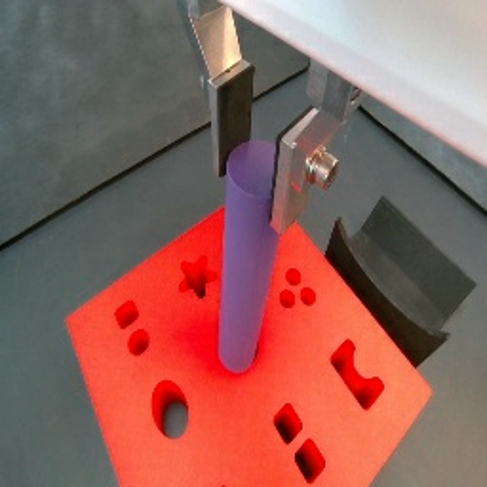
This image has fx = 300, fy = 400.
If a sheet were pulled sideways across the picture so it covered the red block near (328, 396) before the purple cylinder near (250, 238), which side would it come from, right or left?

Right.

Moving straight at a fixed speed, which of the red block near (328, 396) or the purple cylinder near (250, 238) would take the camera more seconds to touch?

The red block.

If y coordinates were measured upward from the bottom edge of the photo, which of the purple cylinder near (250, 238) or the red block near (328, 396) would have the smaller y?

The red block.

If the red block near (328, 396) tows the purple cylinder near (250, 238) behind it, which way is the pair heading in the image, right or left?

Right.

